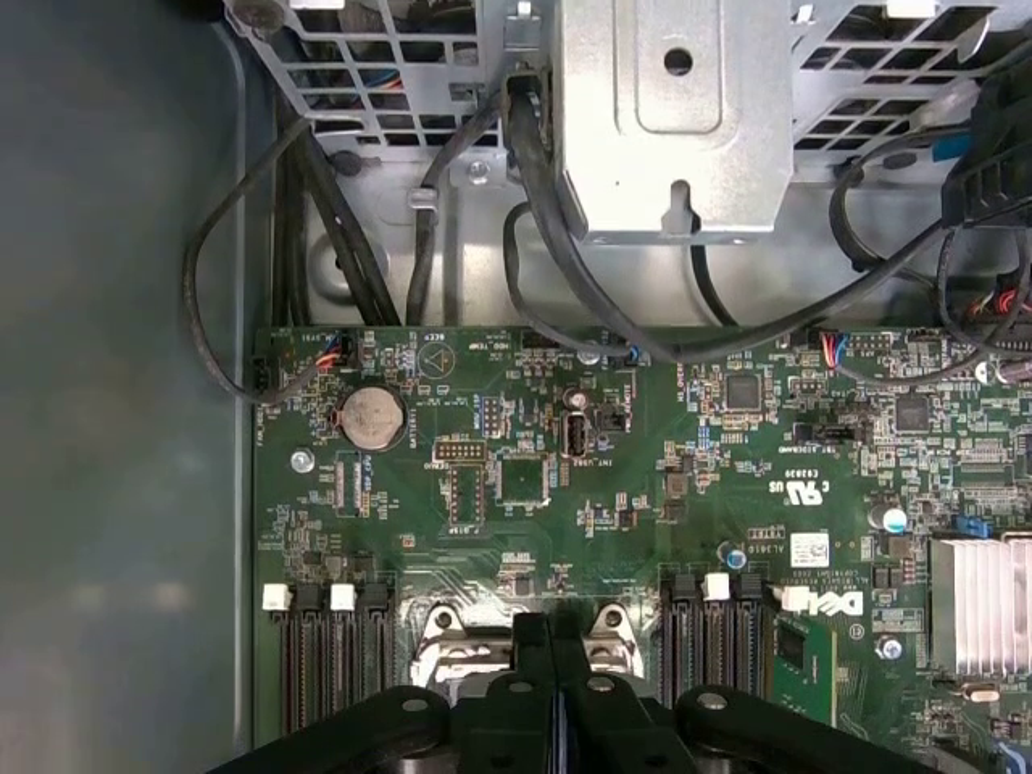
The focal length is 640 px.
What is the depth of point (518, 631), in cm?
14.5
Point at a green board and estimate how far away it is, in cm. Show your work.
Position in the image: (545, 479)
Edges: (255, 532), (927, 546)
Size in pixels = √((927 - 255)² + (546 - 532)²) = 672 px
Real size ≈ 22.4 cm
Distance = focal length × real size / size in pixels = 640 × 22.4 / 672 = 21.3 cm
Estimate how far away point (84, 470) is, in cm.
12.9
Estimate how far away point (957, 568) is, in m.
0.201
